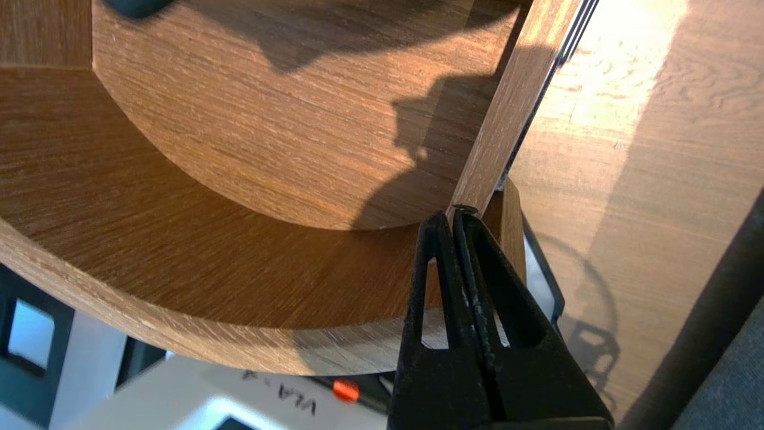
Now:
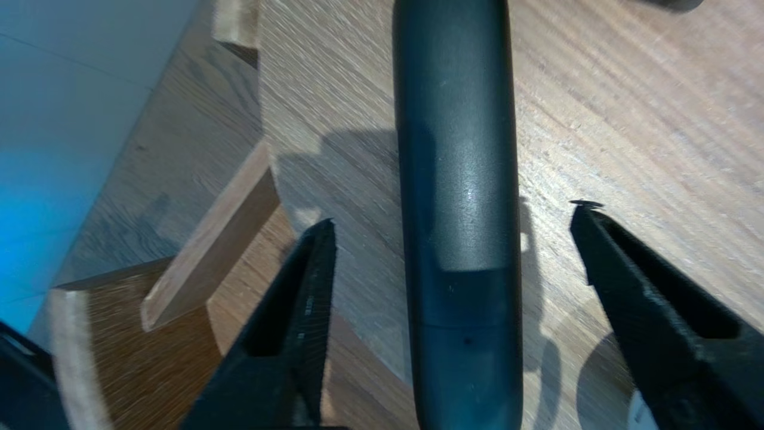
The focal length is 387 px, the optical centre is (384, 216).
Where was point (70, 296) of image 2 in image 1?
out of view
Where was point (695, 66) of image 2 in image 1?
out of view
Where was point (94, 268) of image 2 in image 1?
hidden
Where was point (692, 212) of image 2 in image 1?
out of view
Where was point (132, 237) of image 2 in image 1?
hidden
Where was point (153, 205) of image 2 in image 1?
hidden
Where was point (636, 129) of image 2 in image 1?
out of view
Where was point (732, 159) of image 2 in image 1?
out of view
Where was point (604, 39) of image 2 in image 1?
out of view
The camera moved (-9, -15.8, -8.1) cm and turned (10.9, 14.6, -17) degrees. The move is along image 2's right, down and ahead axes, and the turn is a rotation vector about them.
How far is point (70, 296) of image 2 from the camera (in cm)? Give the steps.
In image 1: out of view, so can't triangulate
Depth by eye ≈ 20.8 cm
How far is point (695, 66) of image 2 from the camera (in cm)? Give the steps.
In image 1: out of view, so can't triangulate
Depth by eye ≈ 14.6 cm
